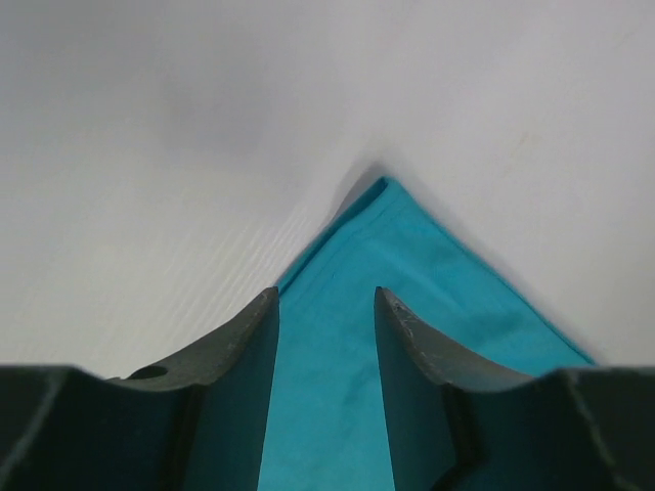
**Which of point (362, 79) and point (551, 326) is at the greater distance from the camera?**
Point (551, 326), by depth.

**Estimate the true distance between point (130, 59) and point (285, 27). Give it in m.**
Somewhere around 0.074 m.

**Could you tell me how far apart point (362, 79) and point (99, 153) really are, in m?**
Around 0.136 m.

**How far is point (155, 98) from where the picture was taken, in m?**
Around 0.185 m.

**How far is point (155, 98) to point (365, 39), in m?**
It's about 0.108 m.

